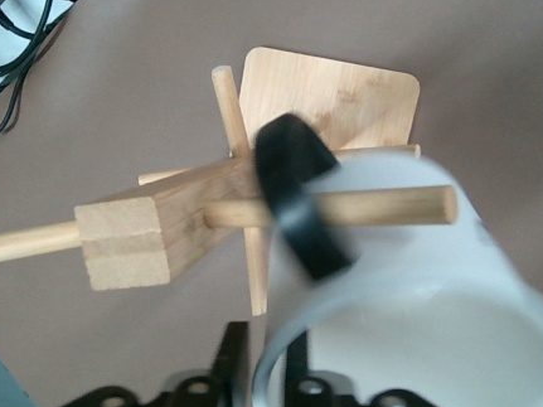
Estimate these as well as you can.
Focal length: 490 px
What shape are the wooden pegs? The wooden pegs are cylindrical, like round rods.
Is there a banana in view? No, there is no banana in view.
Estimate how far the wooden rack located at [134, 238] lies from the cup wall located at [428, 342] in the physical scene. Answer in a sentence. They're about 12.6 centimetres apart.
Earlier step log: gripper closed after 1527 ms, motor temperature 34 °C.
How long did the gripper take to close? 1527 ms
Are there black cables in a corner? Yes, at the top left.
